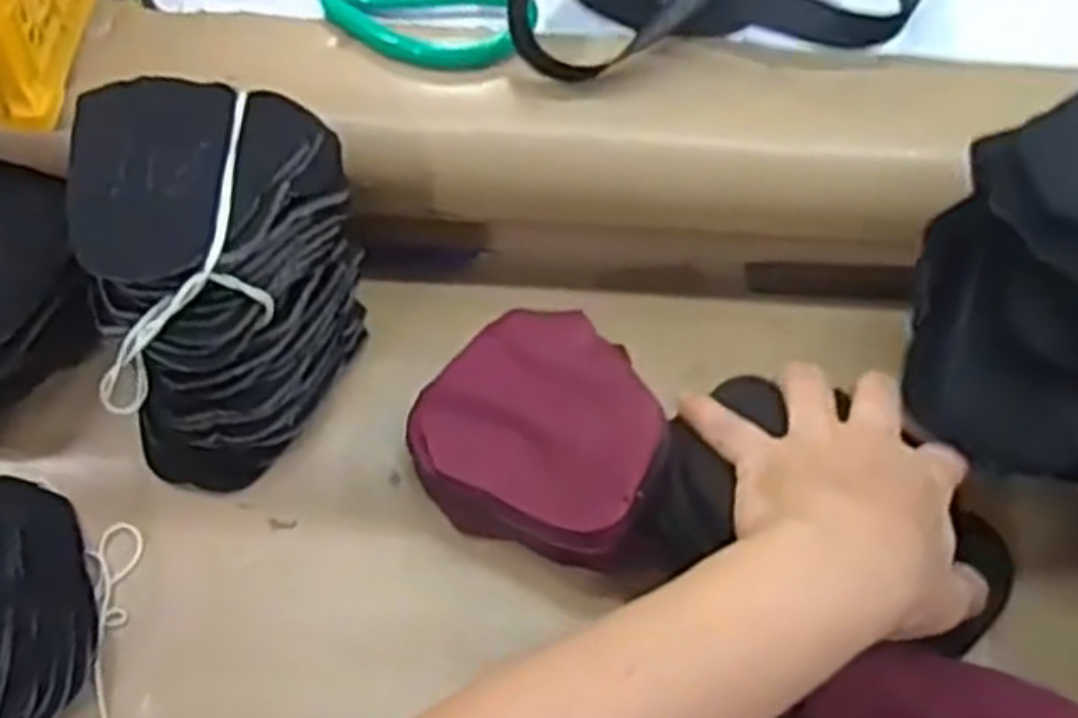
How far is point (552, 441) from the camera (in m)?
0.452
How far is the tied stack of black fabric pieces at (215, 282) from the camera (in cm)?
47.1
